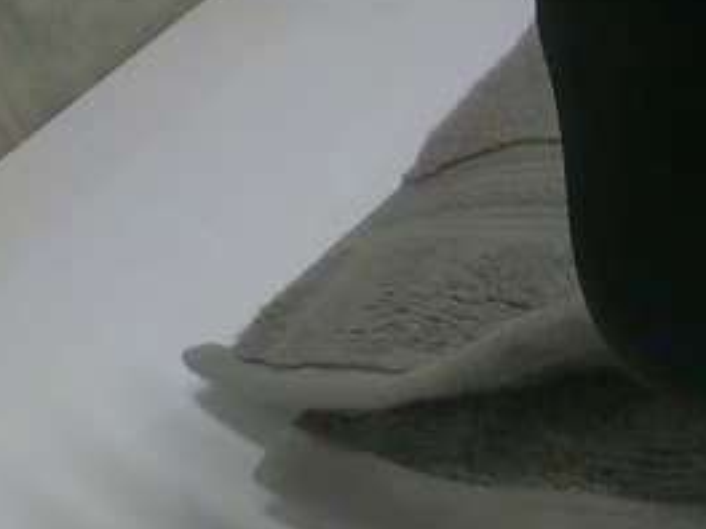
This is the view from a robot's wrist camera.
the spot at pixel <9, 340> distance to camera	44.4cm
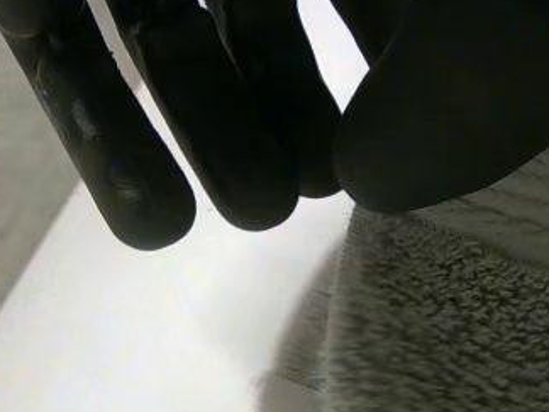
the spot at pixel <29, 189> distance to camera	55.4cm
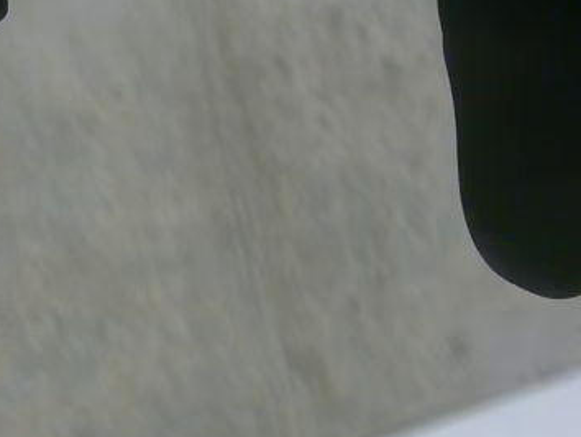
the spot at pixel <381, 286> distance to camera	73.7cm
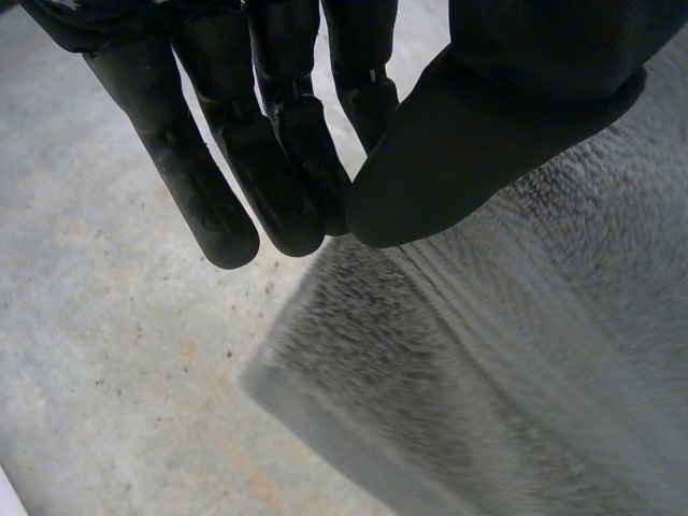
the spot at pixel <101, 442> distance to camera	53.1cm
